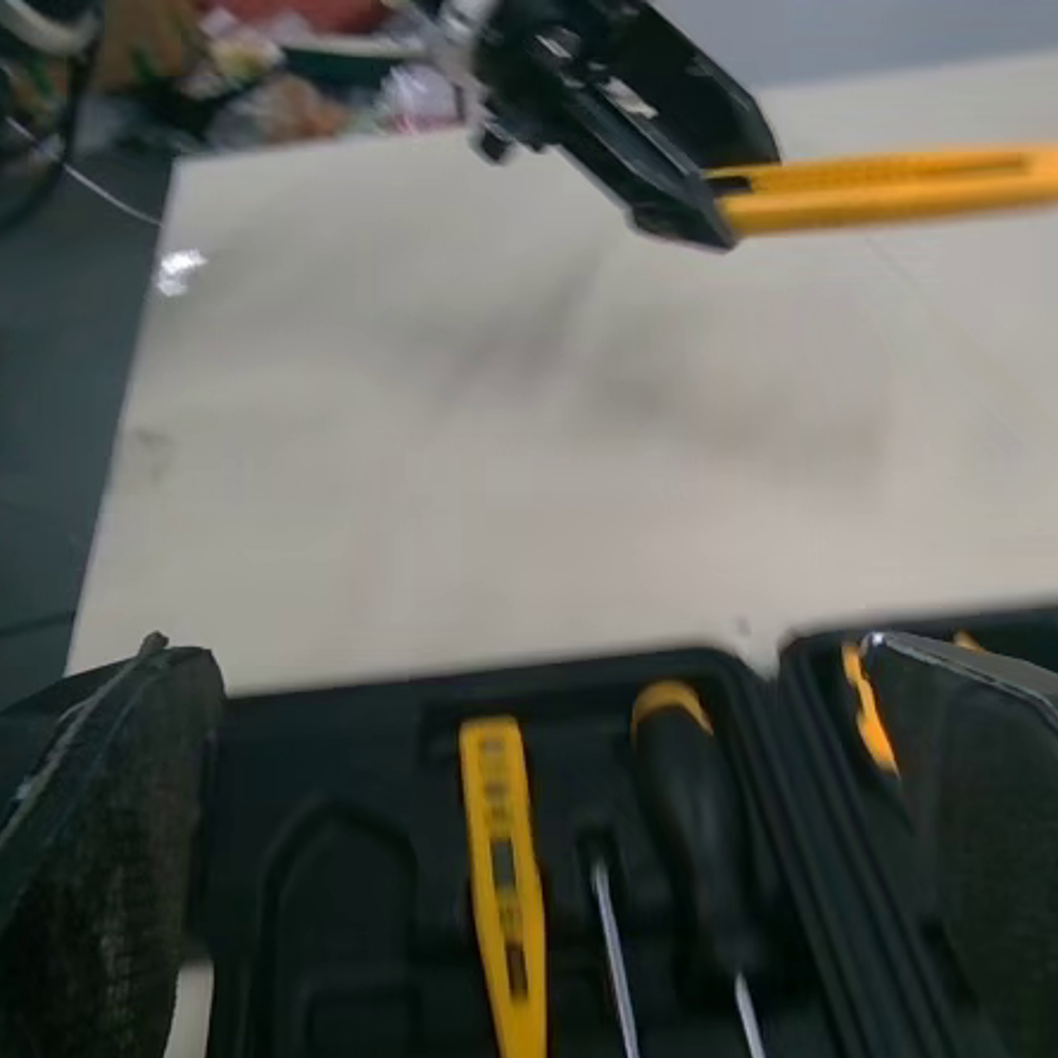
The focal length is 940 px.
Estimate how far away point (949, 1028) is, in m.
0.20
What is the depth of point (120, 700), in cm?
7.5
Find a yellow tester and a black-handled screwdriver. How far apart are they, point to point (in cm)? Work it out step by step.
Yellow tester: pixel (493, 759), depth ≈ 25.3 cm
Black-handled screwdriver: pixel (683, 778), depth ≈ 24.6 cm
Gap in the image plane ≈ 5.0 cm
Depth gap = 25.3 - 24.6 = 0.7 cm
Straight-line distance = √(gap in the image plane² + depth gap²) = √(5.0² + 0.7²) = 5.0 cm
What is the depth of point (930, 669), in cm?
8.8
